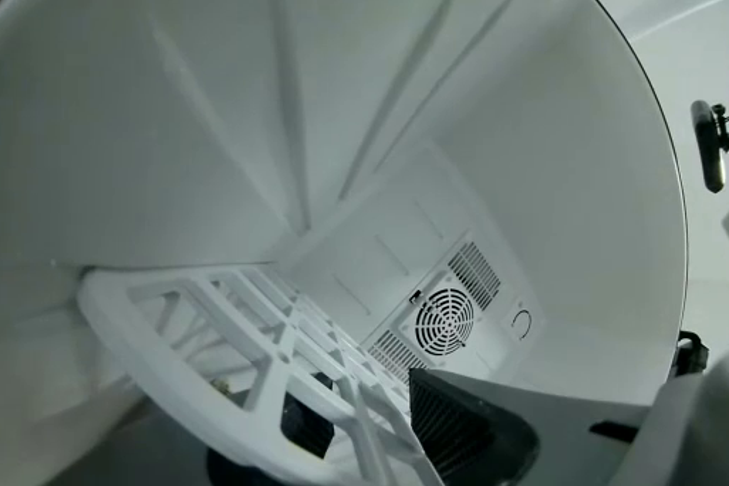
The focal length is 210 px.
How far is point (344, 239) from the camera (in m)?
0.203
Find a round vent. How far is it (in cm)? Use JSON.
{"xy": [445, 316], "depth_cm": 23.1}
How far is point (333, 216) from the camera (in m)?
0.197
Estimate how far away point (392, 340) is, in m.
0.219
